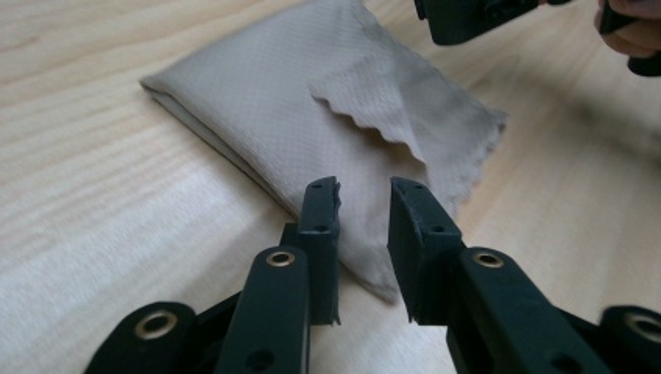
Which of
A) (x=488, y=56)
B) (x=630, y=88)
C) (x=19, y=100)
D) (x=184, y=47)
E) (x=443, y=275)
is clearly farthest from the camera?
(x=630, y=88)

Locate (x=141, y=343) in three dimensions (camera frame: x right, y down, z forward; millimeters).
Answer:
(-29, 24, 51)

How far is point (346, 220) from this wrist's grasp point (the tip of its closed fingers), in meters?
0.007

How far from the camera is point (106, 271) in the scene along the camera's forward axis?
100 millimetres

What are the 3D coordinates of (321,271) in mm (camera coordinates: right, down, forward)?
(-2, 18, 72)

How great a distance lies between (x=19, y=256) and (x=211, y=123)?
69mm

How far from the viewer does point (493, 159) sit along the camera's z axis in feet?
0.571

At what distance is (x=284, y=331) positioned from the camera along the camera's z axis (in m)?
0.049

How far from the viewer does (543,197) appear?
17.1 cm

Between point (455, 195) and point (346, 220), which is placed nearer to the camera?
point (346, 220)

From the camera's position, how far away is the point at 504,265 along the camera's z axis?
0.062 meters

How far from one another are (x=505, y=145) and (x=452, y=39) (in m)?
0.073

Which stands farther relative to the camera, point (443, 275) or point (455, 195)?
point (455, 195)

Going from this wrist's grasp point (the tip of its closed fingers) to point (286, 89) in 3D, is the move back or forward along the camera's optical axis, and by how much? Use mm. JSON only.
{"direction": "forward", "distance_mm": 32}

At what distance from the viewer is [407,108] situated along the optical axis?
17.3 cm

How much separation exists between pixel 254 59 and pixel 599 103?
23.9cm

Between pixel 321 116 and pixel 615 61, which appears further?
pixel 615 61

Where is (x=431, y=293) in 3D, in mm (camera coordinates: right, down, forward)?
(21, 22, 71)

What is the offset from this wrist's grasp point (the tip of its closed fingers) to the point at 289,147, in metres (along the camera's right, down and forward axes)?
(-0.025, -0.023, 0.014)

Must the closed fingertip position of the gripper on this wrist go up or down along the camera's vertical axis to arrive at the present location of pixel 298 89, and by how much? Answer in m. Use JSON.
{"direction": "up", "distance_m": 0.050}

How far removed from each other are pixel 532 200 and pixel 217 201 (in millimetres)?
148

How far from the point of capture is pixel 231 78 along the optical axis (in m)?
0.138

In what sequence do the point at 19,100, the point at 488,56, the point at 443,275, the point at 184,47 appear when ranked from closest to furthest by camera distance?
the point at 443,275, the point at 19,100, the point at 184,47, the point at 488,56

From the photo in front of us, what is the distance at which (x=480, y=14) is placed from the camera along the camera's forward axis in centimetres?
13.7

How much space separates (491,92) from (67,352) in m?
0.226

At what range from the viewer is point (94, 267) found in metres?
0.099

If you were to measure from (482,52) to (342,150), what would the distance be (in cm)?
14.4
